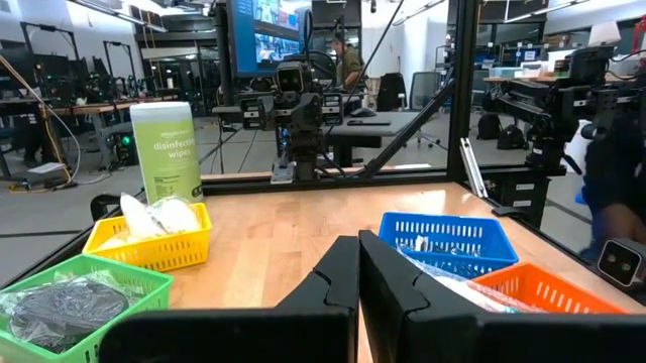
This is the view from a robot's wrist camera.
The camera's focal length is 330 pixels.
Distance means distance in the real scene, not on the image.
The Euclidean distance from pixel [189, 108] to pixel [472, 231] measures 0.560 metres.
Taking depth into account, pixel [60, 298] and pixel [169, 83] are 4.847 metres apart.
Between pixel [179, 35] and pixel [536, 213], the distance is 5.036 metres.
Measured from the camera, pixel [169, 83] is 4.506 metres away.
The nearer to the camera, of pixel [60, 298] and pixel [179, 35], is pixel [60, 298].
Seen from the camera, of pixel [312, 118] and pixel [536, 213] the further one is pixel [536, 213].
Between pixel [189, 108] and pixel [472, 231], the one that comes first in depth is pixel [472, 231].
